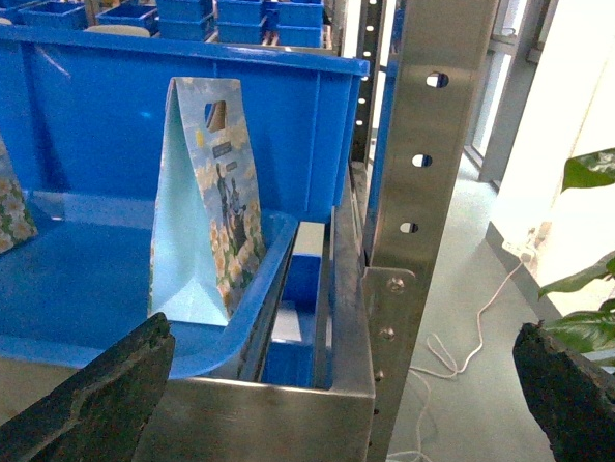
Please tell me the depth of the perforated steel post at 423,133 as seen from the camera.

25.8cm.

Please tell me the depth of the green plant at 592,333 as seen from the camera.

88.1cm.

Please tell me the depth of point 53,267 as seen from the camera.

34.5cm.

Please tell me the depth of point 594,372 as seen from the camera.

7.9cm.

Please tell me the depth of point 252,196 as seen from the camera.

34.8cm.

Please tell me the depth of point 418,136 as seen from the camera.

25.9cm.

